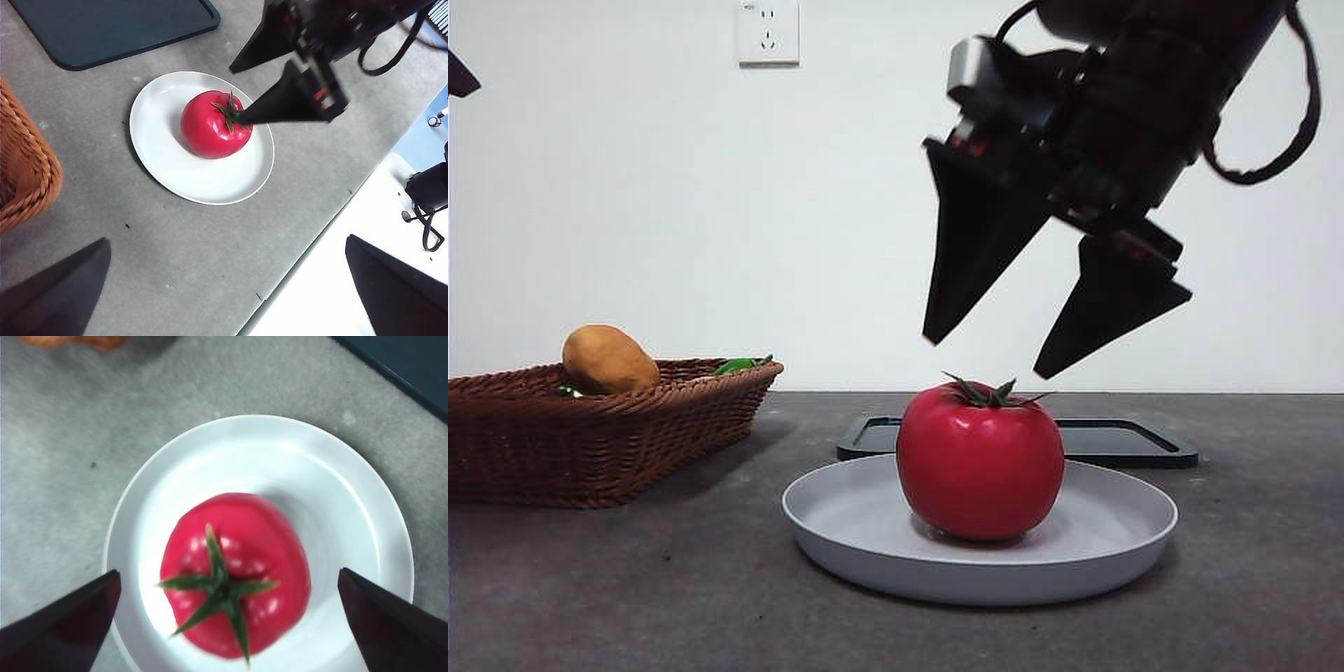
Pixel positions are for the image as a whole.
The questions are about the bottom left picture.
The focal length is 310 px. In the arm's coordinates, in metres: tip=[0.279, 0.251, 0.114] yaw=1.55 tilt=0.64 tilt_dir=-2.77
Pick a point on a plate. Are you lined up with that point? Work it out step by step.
Plate: at (342, 497)
Going straight down, the gripper lands at: (241, 578)
Offset right in the picture ≈ 0.049 m
Offset up in the picture ≈ 0.048 m
Picture right, in the arm's axes = (cos(yaw), sin(yaw)) = (cos(1.55), sin(1.55)) = (0.021, 1.000)
Picture up, in the arm's axes = (-sin(yaw), cos(yaw)) = (-1.000, 0.021)
Move = offset right × picture right + offset up × picture up = 0.049 × (0.021, 1.000) + 0.048 × (-1.000, 0.021) = (-0.047, 0.050) m
Target = tip + move = (0.279, 0.251) + (-0.047, 0.050) = (0.232, 0.301) m
Distance to move = √((-0.047)² + 0.050²) = 0.069 m
Lined up (within 0.02 m)? 0.069 ≥ 0.02, so no
